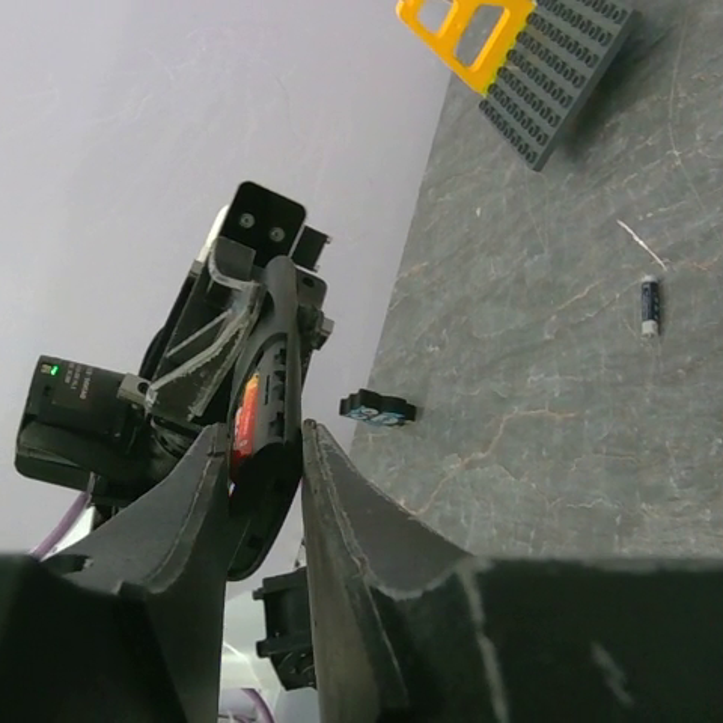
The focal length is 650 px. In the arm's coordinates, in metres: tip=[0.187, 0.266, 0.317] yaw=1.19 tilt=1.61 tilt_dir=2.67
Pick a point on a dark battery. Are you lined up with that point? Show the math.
Dark battery: pixel (649, 286)
Spot straight below the gripper: (266, 438)
Error right in the image ≈ -0.039 m (as if seen from straight overhead; perspective puts the point's pixel right of the landing spot)
Error up in the image ≈ 0.250 m
Image right, in the arm's axes = (cos(yaw), sin(yaw)) = (cos(1.19), sin(1.19)) = (0.372, 0.928)
Image up, in the arm's axes = (-sin(yaw), cos(yaw)) = (-0.928, 0.372)
Move = error right × image right + error up × image up = -0.039 × (0.372, 0.928) + 0.250 × (-0.928, 0.372) = (-0.247, 0.057) m
New position = tip + move = (0.187, 0.266) + (-0.247, 0.057) = (-0.060, 0.323) m
Length of the move = √((-0.247)² + 0.057²) = 0.253 m
Lined up (within 0.02 m)? 0.253 ≥ 0.02, so no
